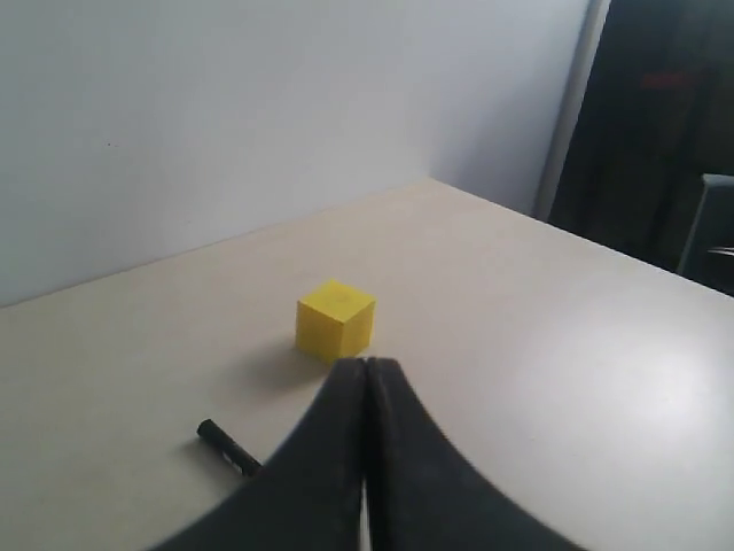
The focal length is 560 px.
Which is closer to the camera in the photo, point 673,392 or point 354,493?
point 354,493

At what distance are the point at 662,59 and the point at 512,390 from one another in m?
1.72

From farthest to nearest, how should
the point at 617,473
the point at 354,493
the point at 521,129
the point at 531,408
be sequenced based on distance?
the point at 521,129, the point at 531,408, the point at 617,473, the point at 354,493

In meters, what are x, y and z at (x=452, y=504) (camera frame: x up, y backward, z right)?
(-0.030, -0.068, 0.010)

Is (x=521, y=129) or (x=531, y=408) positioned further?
(x=521, y=129)

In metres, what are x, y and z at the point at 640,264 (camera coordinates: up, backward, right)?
(-0.022, -0.870, 0.422)

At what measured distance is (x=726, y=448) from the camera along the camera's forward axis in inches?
21.21

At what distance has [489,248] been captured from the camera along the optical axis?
875mm

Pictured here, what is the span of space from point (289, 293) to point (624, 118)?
1.71m

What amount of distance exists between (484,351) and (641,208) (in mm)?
1703

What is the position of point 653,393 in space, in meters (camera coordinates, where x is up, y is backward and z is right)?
(-0.151, -0.601, 0.304)

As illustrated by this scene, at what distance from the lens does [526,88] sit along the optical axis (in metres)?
1.27

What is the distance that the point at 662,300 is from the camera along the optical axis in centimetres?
77.9

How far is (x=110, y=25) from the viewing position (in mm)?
587

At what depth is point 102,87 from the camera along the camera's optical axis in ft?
1.99

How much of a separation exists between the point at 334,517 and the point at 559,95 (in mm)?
1481

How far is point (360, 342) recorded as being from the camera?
23.85 inches

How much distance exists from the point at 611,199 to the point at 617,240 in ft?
0.54

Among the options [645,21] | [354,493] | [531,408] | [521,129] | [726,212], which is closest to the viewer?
[354,493]

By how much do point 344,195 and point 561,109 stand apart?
2.484 feet

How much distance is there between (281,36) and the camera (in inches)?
29.14

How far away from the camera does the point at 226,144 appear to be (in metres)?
0.75

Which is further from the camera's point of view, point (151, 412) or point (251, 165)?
point (251, 165)
